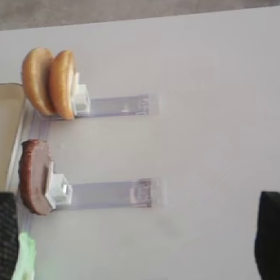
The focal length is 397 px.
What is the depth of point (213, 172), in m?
0.501
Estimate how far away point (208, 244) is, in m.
0.447
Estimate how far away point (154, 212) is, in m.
0.477
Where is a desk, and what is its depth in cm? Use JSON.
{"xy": [242, 115], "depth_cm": 55.2}
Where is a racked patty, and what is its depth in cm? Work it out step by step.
Position in the image: (35, 176)
Opposite edges: (34, 139), (36, 213)
Apparent size = √((36 − 34)² + (213 − 139)²) = 74 px
True size ≈ 8.1 cm
Distance from the camera = focal length × true size ÷ apparent size = 397 × 8.1 ÷ 74 = 43.5 cm
